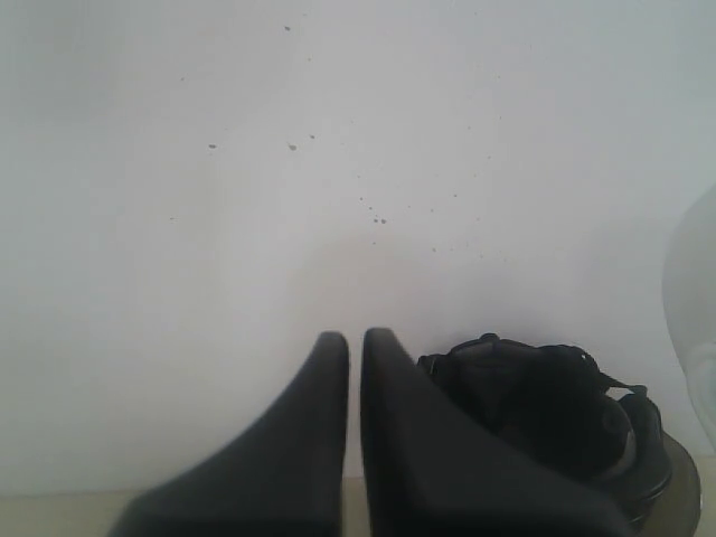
Query: Where in the image do you see the white wall, and how far from the camera (in inches)?
Result: (x=223, y=168), 26.1 inches
Query: Would point (x=671, y=519) be more than 30 inches from the camera in this shot? Reply YES or NO.
Result: NO
Query: Point (x=261, y=64) and point (x=209, y=330): distance? I need it in inches. Number only.
Result: 12.9
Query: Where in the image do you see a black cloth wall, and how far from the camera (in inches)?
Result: no black cloth wall in view
